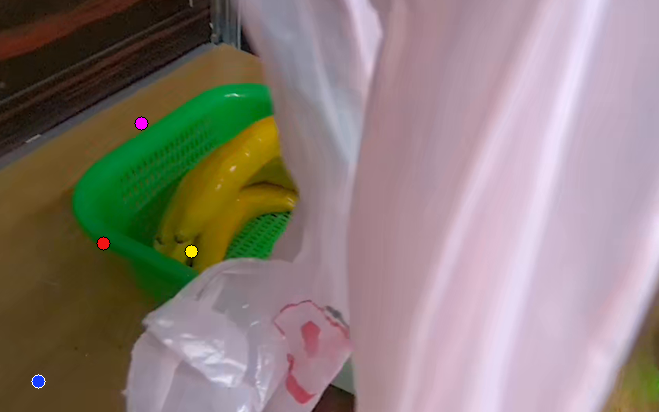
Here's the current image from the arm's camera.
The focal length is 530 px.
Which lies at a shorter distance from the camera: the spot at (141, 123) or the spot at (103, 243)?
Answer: The spot at (103, 243)
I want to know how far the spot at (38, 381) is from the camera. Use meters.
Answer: 0.415 m
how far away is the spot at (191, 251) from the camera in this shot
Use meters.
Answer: 0.462 m
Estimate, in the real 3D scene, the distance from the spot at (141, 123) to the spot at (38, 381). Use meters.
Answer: 0.344 m
